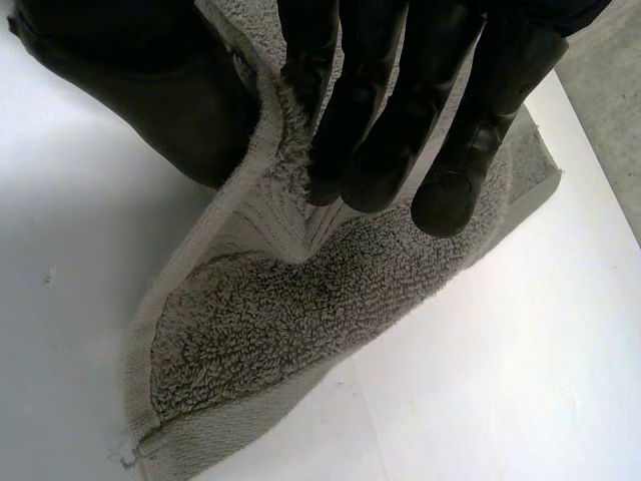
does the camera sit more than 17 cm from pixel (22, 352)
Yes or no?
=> no
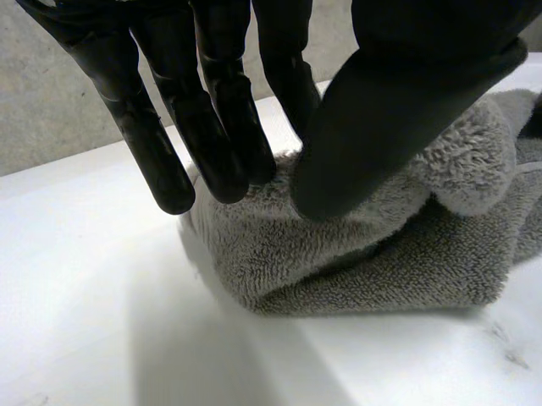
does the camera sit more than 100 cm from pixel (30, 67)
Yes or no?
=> no
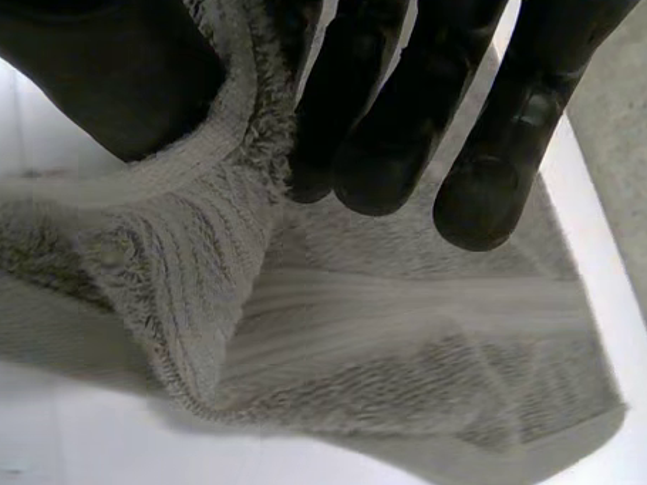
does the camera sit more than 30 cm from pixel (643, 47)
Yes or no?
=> yes
